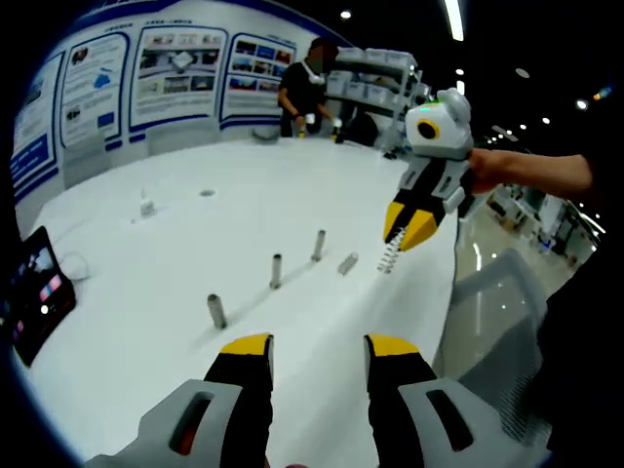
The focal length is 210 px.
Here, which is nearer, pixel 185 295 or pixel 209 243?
pixel 185 295

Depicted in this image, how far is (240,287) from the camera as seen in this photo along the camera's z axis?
276mm

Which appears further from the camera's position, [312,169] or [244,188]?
[312,169]

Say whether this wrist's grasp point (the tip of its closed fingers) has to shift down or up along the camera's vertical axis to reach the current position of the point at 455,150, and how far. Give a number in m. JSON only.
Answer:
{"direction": "up", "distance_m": 0.154}

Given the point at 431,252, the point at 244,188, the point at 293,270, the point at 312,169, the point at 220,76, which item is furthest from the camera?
the point at 220,76

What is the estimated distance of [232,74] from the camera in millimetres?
1539

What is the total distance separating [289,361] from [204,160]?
776 mm

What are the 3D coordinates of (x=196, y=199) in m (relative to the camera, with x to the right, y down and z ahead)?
(-0.293, -0.097, 0.444)

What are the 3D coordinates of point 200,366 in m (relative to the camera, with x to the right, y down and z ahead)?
(-0.127, 0.141, 0.171)

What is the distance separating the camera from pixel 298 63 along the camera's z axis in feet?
3.722

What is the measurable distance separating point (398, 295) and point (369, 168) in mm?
825

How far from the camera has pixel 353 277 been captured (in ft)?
1.109

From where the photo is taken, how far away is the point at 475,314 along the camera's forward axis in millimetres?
270

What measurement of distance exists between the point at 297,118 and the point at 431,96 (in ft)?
9.424

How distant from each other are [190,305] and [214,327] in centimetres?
4.7

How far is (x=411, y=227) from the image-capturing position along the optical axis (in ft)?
0.623

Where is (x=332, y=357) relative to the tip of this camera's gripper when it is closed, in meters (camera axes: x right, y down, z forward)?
(0.018, 0.083, 0.102)

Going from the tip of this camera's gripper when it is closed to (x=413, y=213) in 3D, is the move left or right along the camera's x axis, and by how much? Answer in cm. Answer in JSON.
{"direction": "right", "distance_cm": 10.8}

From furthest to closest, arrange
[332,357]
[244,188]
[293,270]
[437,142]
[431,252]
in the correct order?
1. [244,188]
2. [431,252]
3. [293,270]
4. [332,357]
5. [437,142]

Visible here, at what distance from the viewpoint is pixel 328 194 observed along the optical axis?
0.598 m

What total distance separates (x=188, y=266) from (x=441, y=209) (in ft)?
1.153

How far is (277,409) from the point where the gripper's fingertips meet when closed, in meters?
0.128

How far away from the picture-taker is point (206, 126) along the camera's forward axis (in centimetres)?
85.7

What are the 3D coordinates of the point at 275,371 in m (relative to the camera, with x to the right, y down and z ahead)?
(-0.044, 0.146, 0.190)

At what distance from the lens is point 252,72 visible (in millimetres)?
1687

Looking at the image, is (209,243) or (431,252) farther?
(431,252)

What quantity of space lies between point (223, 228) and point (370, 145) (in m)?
2.230
